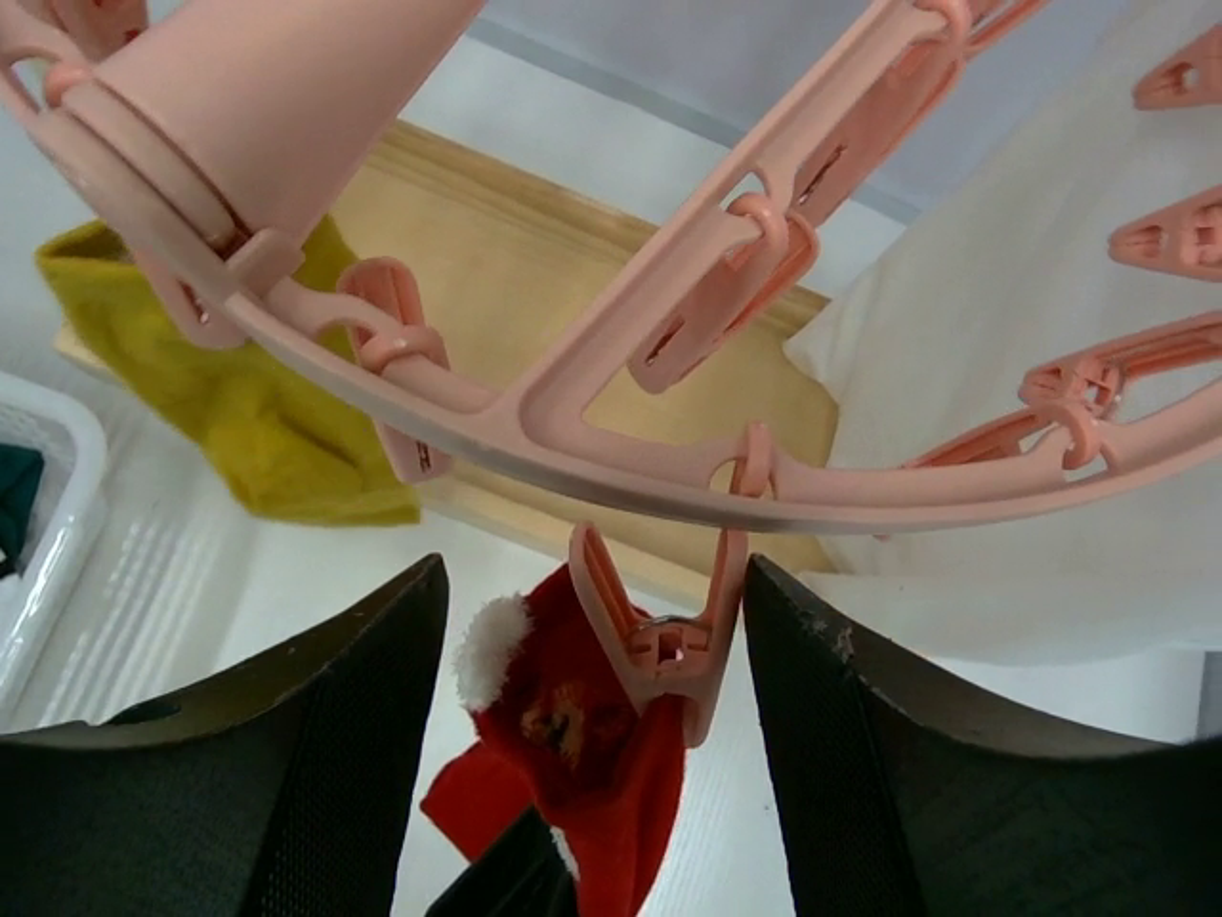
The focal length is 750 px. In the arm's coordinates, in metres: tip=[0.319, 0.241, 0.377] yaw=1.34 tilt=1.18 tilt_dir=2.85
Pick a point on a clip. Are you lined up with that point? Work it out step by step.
Clip: at (659, 640)
Going straight down, the gripper lands at: (592, 566)
Offset right in the picture ≈ 0.013 m
Offset up in the picture ≈ -0.014 m
Picture right, in the arm's axes = (cos(yaw), sin(yaw)) = (cos(1.34), sin(1.34)) = (0.229, 0.973)
Picture up, in the arm's axes = (-sin(yaw), cos(yaw)) = (-0.973, 0.229)
Move = offset right × picture right + offset up × picture up = 0.013 × (0.229, 0.973) + (-0.014) × (-0.973, 0.229) = (0.017, 0.009) m
New position = tip + move = (0.319, 0.241) + (0.017, 0.009) = (0.336, 0.250) m
Length of the move = √(0.017² + 0.009²) = 0.019 m
Lined up (within 0.02 m)? 0.019 < 0.02, so yes
